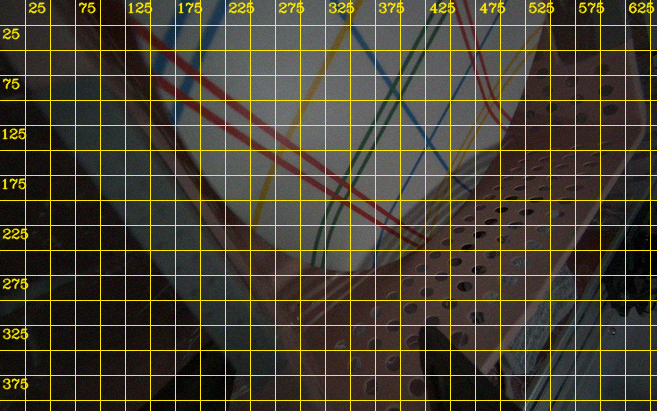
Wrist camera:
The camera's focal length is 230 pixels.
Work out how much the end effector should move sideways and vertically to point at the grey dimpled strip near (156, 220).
1.5 in to the left, then 2.4 in up
